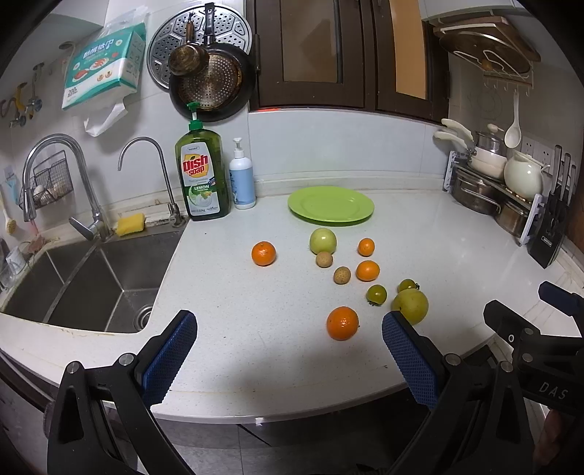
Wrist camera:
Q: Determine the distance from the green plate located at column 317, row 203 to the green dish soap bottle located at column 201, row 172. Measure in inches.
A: I'd say 12.0 inches.
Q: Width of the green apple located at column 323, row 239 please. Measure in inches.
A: Probably around 1.9 inches.
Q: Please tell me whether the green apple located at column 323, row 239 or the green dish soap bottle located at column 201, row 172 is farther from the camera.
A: It would be the green dish soap bottle.
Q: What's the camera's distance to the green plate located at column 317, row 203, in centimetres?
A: It's about 58.3 centimetres away.
